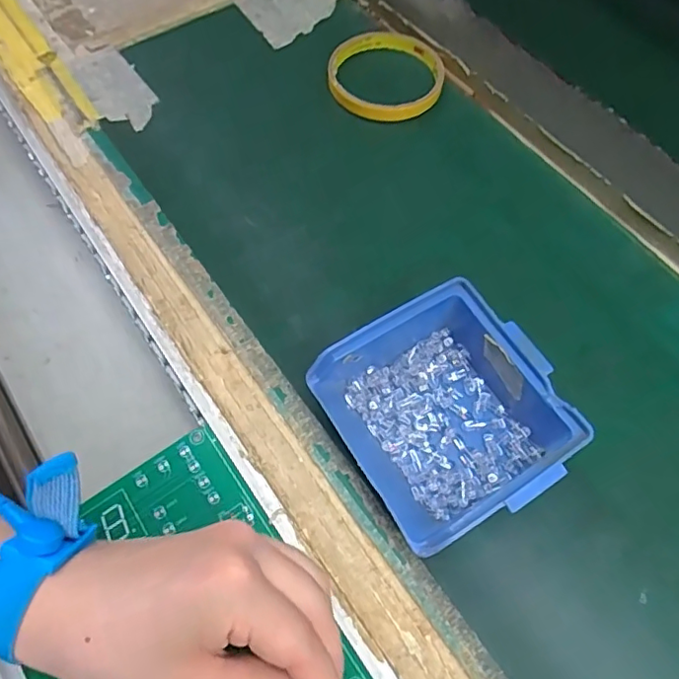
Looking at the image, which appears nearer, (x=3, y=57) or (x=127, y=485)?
(x=127, y=485)

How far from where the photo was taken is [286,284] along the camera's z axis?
0.333m

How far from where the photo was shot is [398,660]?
0.814ft

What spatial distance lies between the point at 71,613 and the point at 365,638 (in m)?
0.128

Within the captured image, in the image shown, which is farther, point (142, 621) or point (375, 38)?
point (375, 38)

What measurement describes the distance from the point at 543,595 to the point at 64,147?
402mm

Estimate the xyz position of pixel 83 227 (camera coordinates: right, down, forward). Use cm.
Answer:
(-16.6, -7.3, 36.1)

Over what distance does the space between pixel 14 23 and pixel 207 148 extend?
226 millimetres

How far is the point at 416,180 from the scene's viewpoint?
14.72 inches

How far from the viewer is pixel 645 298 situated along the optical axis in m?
0.328

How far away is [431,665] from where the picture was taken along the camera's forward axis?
0.811ft

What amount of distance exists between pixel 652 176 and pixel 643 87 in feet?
6.474

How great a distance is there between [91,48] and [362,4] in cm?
21.9

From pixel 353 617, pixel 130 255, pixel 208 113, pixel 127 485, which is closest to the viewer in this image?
pixel 353 617

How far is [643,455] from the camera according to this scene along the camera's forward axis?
292 millimetres

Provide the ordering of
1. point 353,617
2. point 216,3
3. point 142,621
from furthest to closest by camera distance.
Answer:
point 216,3 > point 353,617 > point 142,621

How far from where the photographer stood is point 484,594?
0.852 feet

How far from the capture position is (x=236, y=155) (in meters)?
0.378

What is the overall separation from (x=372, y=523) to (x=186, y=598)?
102mm

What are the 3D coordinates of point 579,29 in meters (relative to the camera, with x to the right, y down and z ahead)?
(0.762, -0.985, 1.761)

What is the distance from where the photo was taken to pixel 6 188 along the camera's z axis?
0.535 m

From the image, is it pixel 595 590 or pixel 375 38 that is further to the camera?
pixel 375 38

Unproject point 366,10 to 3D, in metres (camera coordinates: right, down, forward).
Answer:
(0.022, -0.266, 0.449)
